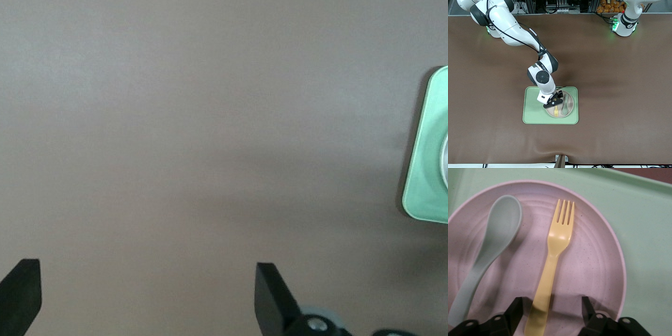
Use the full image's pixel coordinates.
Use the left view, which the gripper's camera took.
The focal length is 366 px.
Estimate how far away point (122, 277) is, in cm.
65.1
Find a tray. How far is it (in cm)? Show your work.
Location: (432, 141)
Edge pixels: (434, 72), (434, 221)
Span in the image = 221 - 72 = 149 px
Physical span: about 25.6 cm
Distance from the camera = focal length * physical span / span in the image = 366 * 25.6 / 149 = 62.9 cm
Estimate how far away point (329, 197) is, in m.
0.632
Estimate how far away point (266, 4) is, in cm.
60.2
